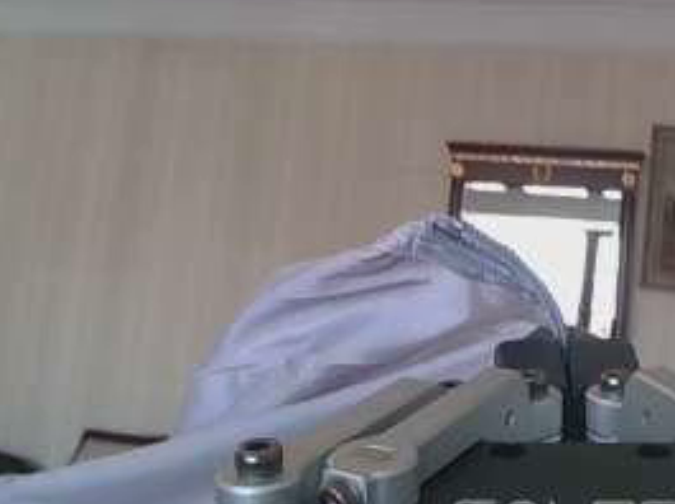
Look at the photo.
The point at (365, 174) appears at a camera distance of 4.04 m.
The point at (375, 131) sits 4.03 m from the camera.
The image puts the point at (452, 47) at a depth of 3.93 m.
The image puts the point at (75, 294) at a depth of 4.48 m.
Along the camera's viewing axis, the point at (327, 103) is 4.11 m out.
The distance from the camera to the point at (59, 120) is 4.57 m.
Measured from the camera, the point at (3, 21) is 4.72 m away.
